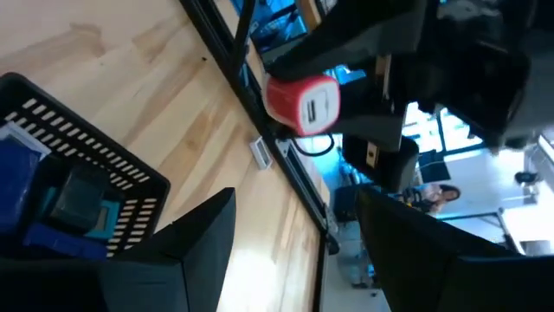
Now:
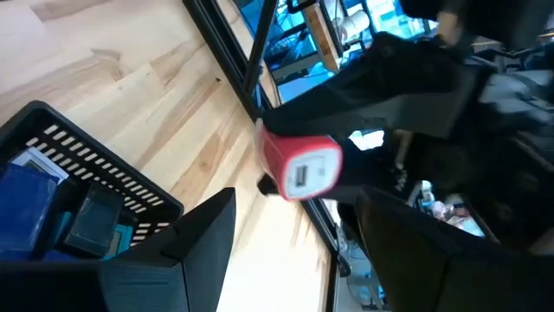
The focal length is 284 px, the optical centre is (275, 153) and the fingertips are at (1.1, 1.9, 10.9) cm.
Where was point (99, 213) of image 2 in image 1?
[85, 189]
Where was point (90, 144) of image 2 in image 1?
[72, 118]
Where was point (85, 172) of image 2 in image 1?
[68, 148]
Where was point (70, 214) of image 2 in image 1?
[55, 189]
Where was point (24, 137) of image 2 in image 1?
[3, 111]
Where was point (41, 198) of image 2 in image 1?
[24, 173]
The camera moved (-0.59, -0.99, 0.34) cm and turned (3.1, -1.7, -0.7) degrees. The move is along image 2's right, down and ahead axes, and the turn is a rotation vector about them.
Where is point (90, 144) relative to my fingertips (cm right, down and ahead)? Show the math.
Same point in image 1: (72, 118)
Lens distortion: small
Corrected for the turn = (72, 118) rotated by (-3.1, 1.7, 0.7) degrees = (86, 132)
Disparity in y = 132 − 144 = -12 px
Pixels from centre = 132 − 153 = -21 px
Depth = (focal length × move down − pixels from centre × move ahead) ÷ disparity = (284 × (-0.99) − (-21) × 0.34) ÷ (-12) = (-281.16 − (-7.14)) ÷ (-12) = -274.02 ÷ (-12) = 22.8 cm
Right of the camera ≈ -15.1 cm
Down from the camera ≈ -0.8 cm
From the fingertips = (right, down, depth) − fingertips = (-15.1, -0.8, 22.8) − (1.1, 1.9, 10.9) = (-16.2, -2.7, 11.9) cm
If I closed now, would that point be between the fingertips? no
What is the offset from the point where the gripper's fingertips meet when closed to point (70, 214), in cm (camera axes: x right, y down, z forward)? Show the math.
Same point in image 1: (55, 189)
Lens distortion: small
Corrected for the turn = (55, 189) rotated by (-3.1, 1.7, 0.7) degrees = (66, 201)
Disparity in y = 201 − 214 = -13 px
Pixels from centre = 201 − 153 = 48 px
Depth = (focal length × move down − pixels from centre × move ahead) ÷ disparity = (284 × (-0.99) − 48 × 0.34) ÷ (-13) = (-281.16 − 16.32) ÷ (-13) = -297.48 ÷ (-13) = 22.9 cm
Right of the camera ≈ -16.8 cm
Down from the camera ≈ 4.9 cm
From the fingertips = (right, down, depth) − fingertips = (-16.8, 4.9, 22.9) − (1.1, 1.9, 10.9) = (-17.9, 3.0, 12.0) cm
If I closed now, would that point be between the fingertips? no
